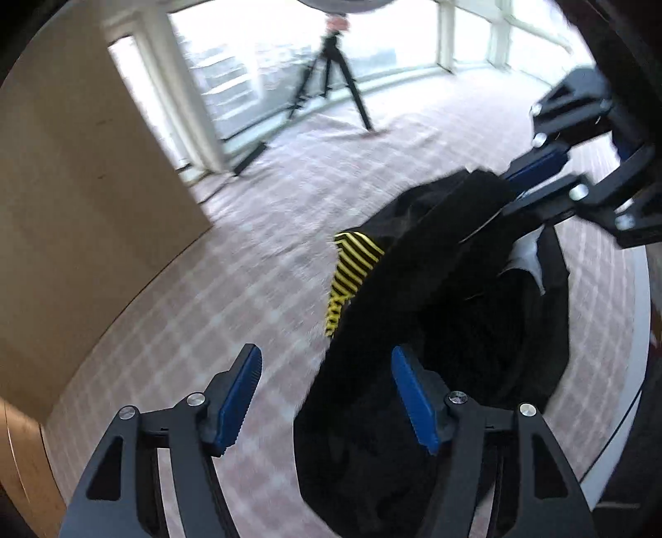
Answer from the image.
Which one is farther, camera-wise: point (186, 238) or point (436, 81)?

point (436, 81)

From the camera, how far is point (184, 407) in centimetres?

7

If you measured from the camera, would point (263, 431) or point (383, 164) be closer?

point (263, 431)

What's the camera's distance to point (181, 156) in centimetres?

36

Work out how far point (184, 407) is from point (383, 164). In centimetres, please.

37

How far from point (181, 156) is point (263, 431) in centimetres?

44

